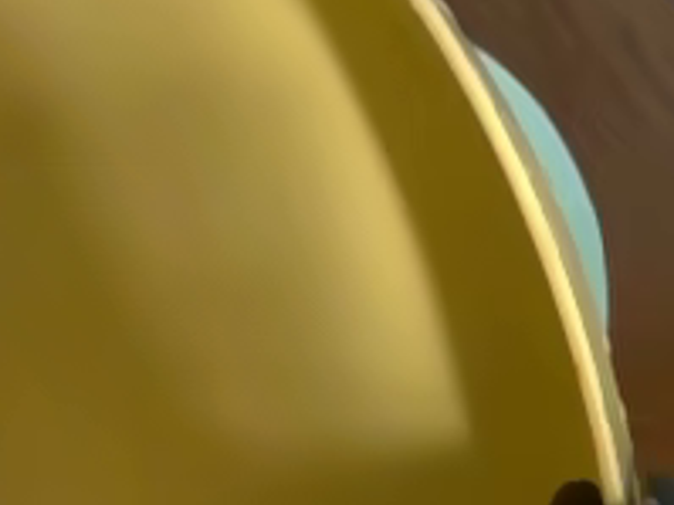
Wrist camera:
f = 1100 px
Input: Is the pale yellow plate at pixel (28, 303) less than 6 cm out from the lens? True or false?
Output: False
Input: Which of the surface at (441, 408) and the surface at (567, 103) is at the front, depth-wise?
Output: The surface at (441, 408)
Input: Work out how far the surface at (337, 211) is from the camera's viewpoint. Give it in cm.
Output: 12.2 cm
Input: Compute the depth of the surface at (276, 299) in camera coordinates. Give it in cm.
Output: 13.0 cm
Input: How far away does the surface at (353, 184) sit from the point where this was shot? Give it in cm.
Output: 12.0 cm
Input: In the actual world, the surface at (421, 449) is how far from the pale yellow plate at pixel (28, 303)? Give it in cm.
Output: 6.2 cm
Input: Say the depth of the surface at (309, 320). Give it in cm.
Output: 12.7 cm
